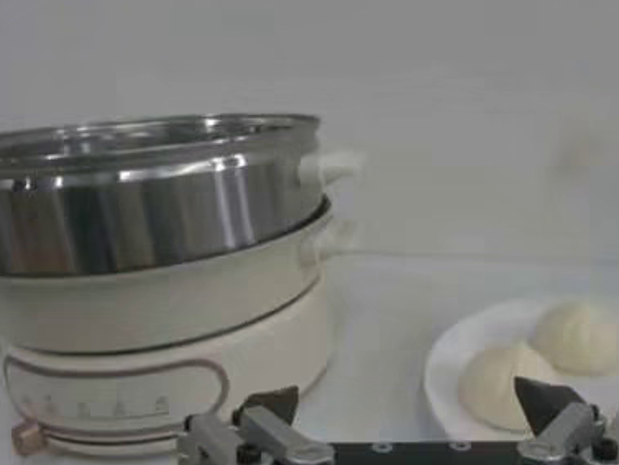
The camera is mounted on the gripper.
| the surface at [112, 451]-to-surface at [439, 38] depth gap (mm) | 291 |
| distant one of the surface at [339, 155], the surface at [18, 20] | surface at [18, 20] |
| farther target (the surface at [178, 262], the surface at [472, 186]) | surface at [472, 186] |
